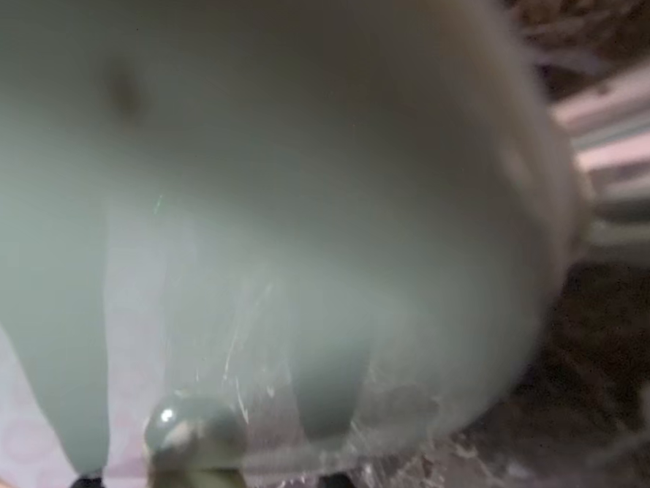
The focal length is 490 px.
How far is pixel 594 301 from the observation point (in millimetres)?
94

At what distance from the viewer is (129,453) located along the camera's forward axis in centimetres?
8.6

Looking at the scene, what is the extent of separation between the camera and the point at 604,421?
9.2cm

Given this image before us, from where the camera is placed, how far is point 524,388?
0.347ft

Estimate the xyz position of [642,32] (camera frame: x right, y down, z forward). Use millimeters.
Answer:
(45, -30, 86)

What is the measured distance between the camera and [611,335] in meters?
0.091

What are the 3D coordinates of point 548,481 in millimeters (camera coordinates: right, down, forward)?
(37, 38, 101)

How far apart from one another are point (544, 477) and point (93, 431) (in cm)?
8.0

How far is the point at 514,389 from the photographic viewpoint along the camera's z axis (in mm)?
108

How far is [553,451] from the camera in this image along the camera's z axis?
0.101 m

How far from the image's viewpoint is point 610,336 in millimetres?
91

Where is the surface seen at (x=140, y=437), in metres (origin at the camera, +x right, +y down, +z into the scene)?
(-0.032, 0.032, 0.082)

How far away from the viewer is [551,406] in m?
0.101
